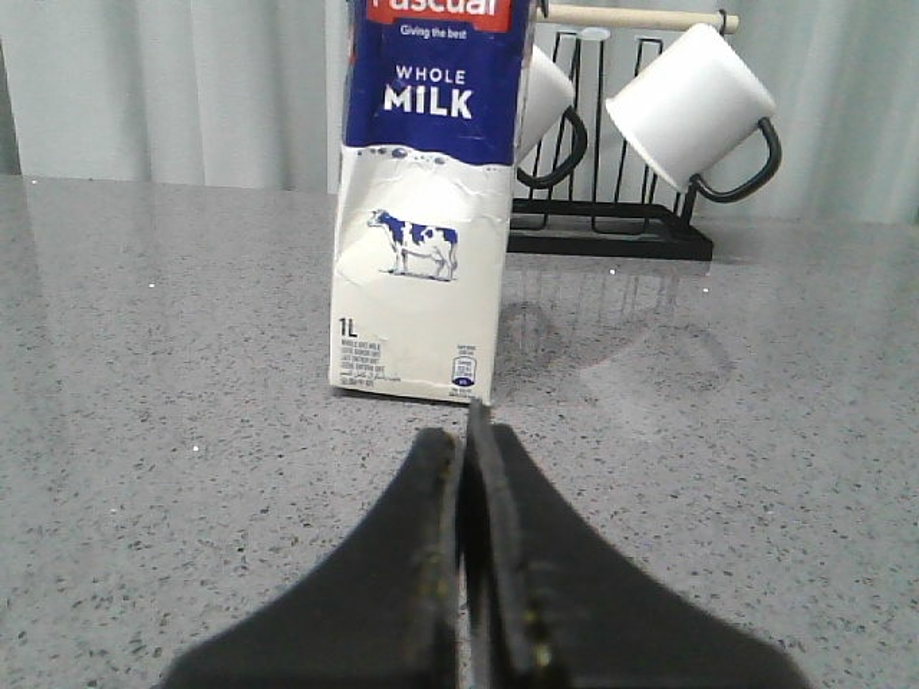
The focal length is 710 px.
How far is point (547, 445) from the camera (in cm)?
29.8
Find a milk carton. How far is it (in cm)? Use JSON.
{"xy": [435, 79], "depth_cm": 27.0}
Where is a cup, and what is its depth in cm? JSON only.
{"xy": [697, 101], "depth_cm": 48.8}
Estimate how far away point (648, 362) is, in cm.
38.2
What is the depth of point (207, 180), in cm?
70.4
